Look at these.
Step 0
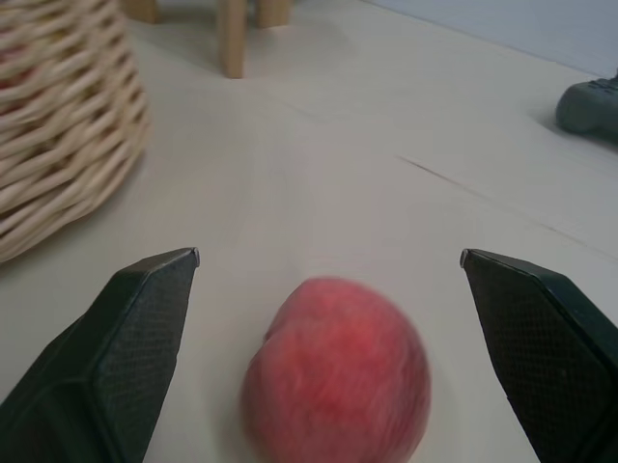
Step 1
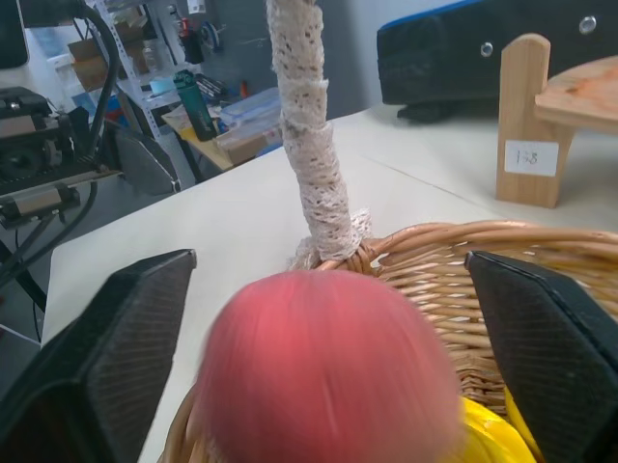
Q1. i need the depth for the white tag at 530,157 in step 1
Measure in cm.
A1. roughly 32.2 centimeters

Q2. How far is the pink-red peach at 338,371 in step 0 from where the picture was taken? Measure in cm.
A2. roughly 10.0 centimeters

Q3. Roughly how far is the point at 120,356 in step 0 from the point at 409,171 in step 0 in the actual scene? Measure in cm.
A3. roughly 23.9 centimeters

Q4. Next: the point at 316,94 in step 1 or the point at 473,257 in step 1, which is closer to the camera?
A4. the point at 473,257 in step 1

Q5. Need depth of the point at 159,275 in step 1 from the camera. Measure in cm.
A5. roughly 7.9 centimeters

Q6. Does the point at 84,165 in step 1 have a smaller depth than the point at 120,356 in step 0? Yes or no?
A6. no

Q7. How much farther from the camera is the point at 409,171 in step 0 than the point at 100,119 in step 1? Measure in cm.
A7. 6.2 centimeters

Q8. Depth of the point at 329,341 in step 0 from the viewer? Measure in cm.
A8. roughly 10.6 centimeters

